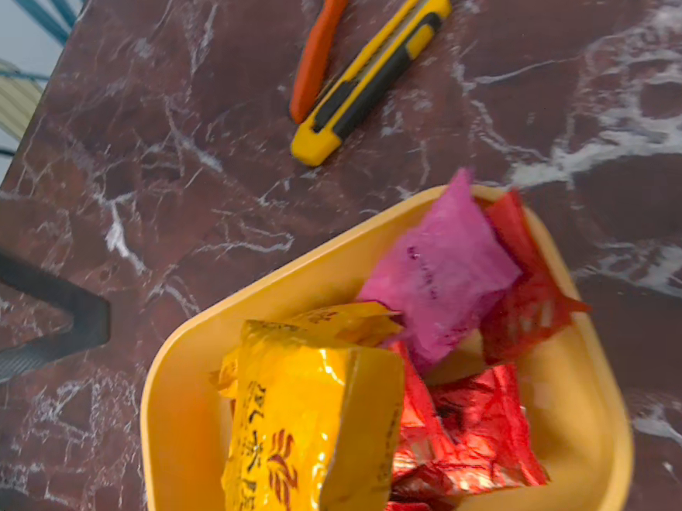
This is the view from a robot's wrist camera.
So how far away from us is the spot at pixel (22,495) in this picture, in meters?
around 0.431 meters
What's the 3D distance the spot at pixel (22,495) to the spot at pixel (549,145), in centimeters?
around 48.6 centimeters
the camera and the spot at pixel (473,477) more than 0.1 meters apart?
yes
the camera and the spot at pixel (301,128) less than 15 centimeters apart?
no
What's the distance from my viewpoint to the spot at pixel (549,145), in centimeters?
around 31.0 centimeters
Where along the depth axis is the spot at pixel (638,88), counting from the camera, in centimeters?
around 29.7 centimeters
